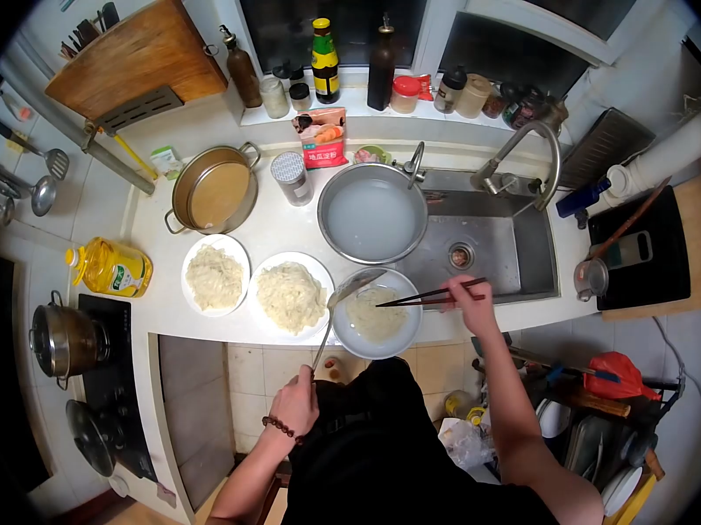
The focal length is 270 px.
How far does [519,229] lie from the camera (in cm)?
94.9

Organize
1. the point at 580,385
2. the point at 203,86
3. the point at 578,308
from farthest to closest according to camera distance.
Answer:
the point at 578,308
the point at 580,385
the point at 203,86

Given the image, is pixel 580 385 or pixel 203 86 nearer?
pixel 203 86

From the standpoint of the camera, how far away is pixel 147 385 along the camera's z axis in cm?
67.5

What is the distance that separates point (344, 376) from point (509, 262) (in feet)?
3.326

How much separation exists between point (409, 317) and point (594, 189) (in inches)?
28.26

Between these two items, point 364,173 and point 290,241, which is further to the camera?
point 290,241

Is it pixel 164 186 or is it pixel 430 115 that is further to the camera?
pixel 164 186

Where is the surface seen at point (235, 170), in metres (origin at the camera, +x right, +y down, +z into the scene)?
(-0.384, -0.301, 0.798)

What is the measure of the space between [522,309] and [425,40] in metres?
0.849

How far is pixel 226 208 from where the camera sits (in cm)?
79.4

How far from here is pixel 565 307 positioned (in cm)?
69.8

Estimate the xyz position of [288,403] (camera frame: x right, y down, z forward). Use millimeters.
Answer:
(-102, 228, 385)

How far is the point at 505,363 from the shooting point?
1.240ft

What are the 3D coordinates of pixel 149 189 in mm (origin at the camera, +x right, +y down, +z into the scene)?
(-765, -269, 785)

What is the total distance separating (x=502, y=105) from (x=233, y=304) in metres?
0.966

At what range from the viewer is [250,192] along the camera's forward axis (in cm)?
74.4

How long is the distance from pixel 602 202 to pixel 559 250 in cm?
27.6

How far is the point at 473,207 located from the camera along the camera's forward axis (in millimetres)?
975

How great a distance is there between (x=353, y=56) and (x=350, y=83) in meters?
0.153

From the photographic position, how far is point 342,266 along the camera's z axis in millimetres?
737

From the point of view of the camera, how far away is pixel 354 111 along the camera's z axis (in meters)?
0.657

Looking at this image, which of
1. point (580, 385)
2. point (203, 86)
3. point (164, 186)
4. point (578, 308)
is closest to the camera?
point (203, 86)
